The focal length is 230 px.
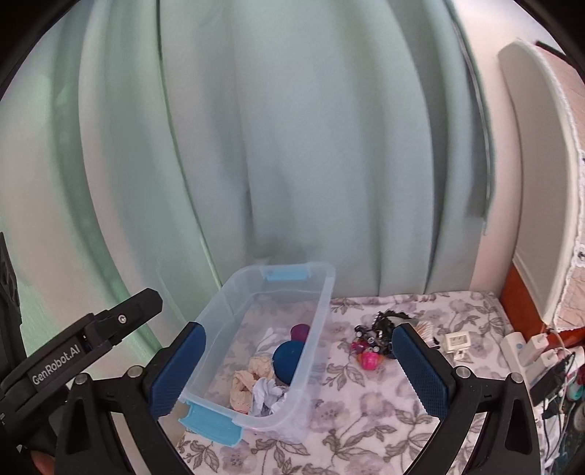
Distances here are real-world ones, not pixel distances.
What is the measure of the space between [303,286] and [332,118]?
1.113 feet

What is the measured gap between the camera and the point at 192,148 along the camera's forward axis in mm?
410

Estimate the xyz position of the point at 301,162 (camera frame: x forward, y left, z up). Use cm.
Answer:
(39.1, -1.1, 17.4)

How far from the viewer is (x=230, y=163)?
43.4 cm

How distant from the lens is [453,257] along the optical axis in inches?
15.58

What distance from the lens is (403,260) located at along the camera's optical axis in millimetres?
437

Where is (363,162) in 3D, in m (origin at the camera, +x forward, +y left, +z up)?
(0.365, -0.122, 0.168)

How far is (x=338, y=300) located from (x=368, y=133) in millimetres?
388

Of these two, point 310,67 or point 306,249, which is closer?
point 310,67

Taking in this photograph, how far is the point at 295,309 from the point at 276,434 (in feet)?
1.064

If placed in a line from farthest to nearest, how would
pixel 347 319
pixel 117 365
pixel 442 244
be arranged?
1. pixel 347 319
2. pixel 442 244
3. pixel 117 365

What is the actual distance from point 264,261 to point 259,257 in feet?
0.053

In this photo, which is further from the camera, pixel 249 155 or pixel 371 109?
pixel 249 155

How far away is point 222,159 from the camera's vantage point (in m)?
0.429

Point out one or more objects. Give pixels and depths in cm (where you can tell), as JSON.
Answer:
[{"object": "clear container", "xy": [322, 303]}, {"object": "pink toy", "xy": [369, 360], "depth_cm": 34.2}]

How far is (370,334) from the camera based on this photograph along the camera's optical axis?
372mm

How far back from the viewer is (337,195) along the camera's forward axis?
41.3 cm

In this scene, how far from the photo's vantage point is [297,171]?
403 millimetres
